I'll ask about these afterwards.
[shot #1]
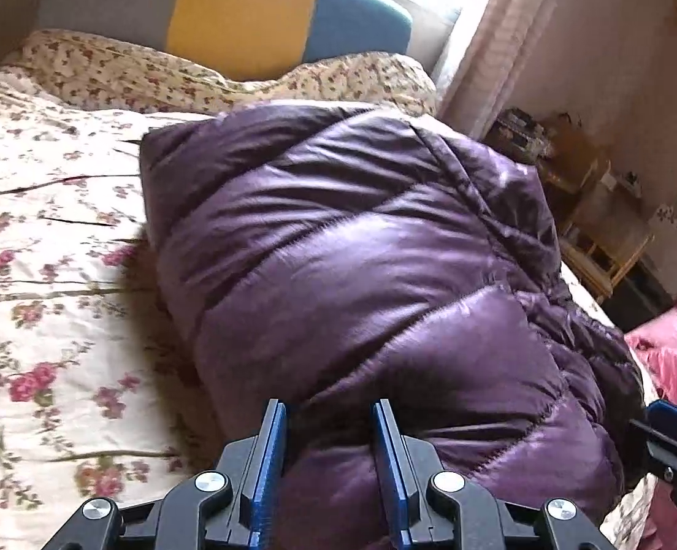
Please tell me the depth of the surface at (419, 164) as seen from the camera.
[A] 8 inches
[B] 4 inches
[A]
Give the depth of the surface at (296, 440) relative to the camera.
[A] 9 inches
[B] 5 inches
[B]
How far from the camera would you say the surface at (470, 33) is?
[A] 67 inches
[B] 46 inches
[B]
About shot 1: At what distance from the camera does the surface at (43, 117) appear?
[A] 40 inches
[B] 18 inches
[B]
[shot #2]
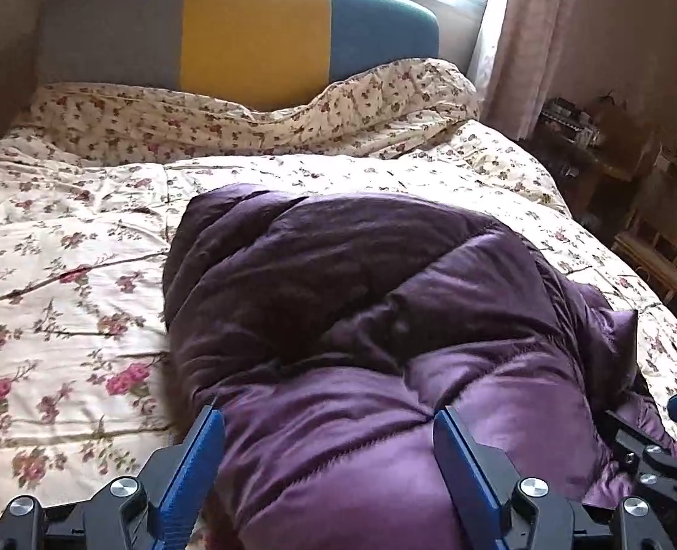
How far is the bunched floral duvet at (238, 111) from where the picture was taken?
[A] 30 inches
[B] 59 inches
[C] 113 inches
[A]
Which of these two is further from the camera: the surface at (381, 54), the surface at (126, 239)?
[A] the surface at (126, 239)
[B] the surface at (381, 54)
[B]
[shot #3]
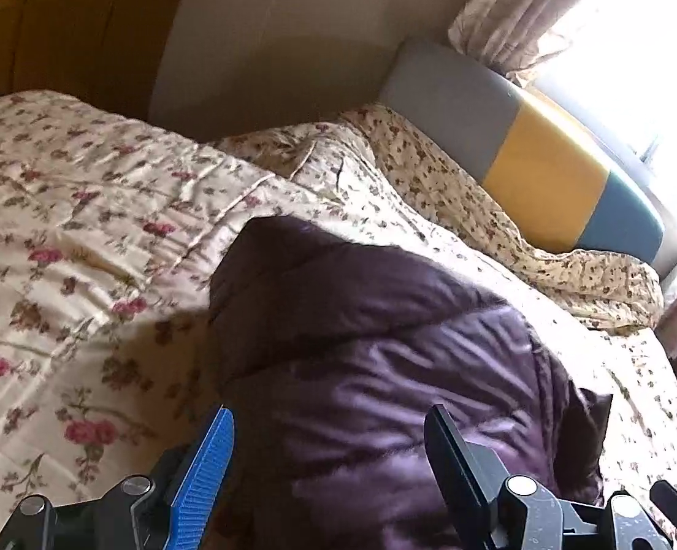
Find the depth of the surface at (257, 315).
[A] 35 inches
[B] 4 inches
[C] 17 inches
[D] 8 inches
[D]
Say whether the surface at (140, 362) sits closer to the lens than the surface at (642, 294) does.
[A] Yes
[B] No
[A]
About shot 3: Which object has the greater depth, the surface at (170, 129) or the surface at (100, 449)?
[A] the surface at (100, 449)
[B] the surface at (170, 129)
[B]
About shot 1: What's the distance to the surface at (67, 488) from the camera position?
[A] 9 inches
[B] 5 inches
[B]
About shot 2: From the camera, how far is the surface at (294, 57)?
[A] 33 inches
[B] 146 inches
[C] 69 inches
[A]
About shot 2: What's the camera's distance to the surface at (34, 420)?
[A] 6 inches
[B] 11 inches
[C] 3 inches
[A]
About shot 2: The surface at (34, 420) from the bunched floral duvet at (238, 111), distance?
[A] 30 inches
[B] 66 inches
[A]
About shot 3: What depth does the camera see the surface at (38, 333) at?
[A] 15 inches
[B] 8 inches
[B]
